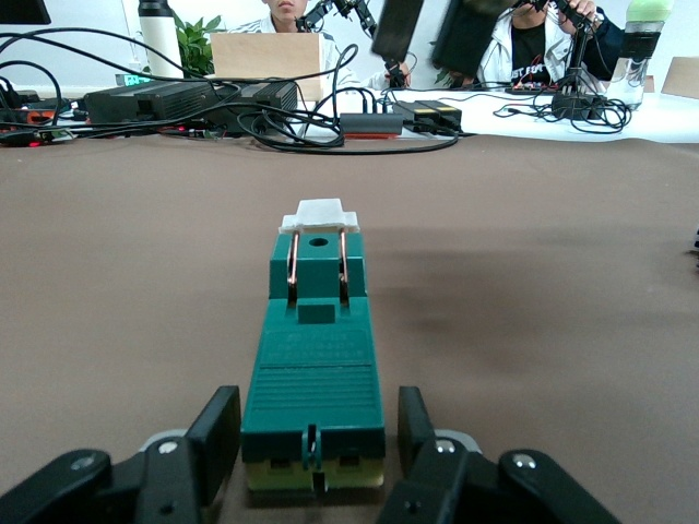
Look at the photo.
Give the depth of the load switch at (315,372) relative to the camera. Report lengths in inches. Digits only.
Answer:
5.7
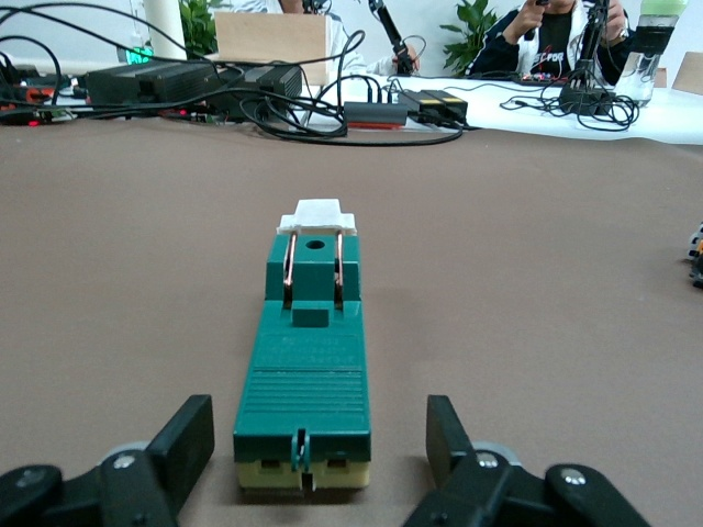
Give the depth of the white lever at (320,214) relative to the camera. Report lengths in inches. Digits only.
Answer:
8.6
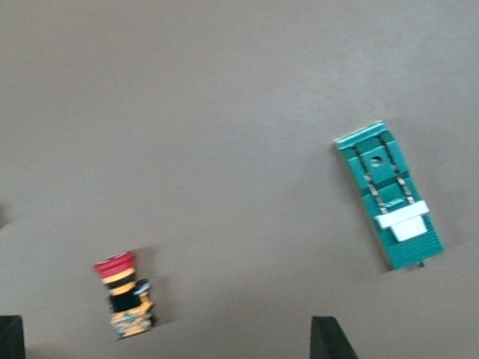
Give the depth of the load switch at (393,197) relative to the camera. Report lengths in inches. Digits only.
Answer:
15.7
